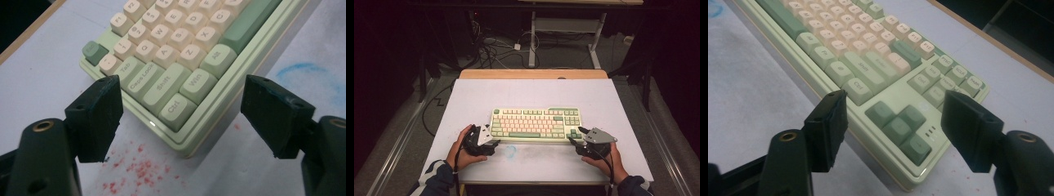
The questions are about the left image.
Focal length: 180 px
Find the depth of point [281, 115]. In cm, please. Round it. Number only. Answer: 8
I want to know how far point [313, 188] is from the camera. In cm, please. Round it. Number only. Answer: 7
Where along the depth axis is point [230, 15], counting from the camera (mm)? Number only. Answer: 179
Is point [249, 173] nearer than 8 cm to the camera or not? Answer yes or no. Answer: No
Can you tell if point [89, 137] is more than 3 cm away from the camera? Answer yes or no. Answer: Yes
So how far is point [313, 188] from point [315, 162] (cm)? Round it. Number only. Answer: 1
